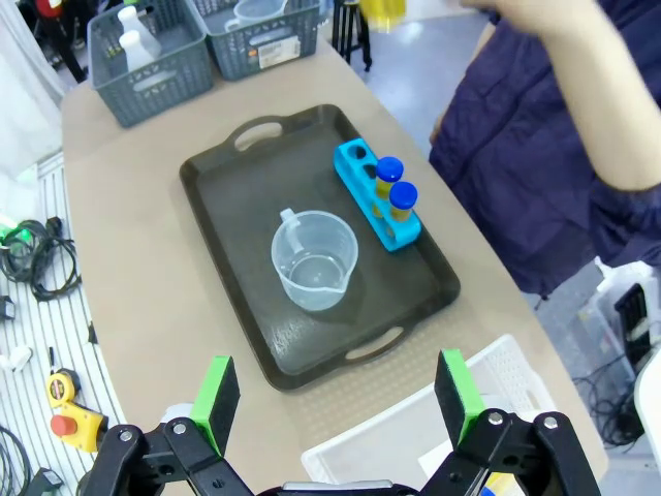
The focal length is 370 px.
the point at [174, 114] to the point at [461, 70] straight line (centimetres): 194.8
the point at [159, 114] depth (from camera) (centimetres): 63.8
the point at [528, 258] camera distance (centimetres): 56.7
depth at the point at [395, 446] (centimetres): 43.8
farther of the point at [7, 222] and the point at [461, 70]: point at [461, 70]
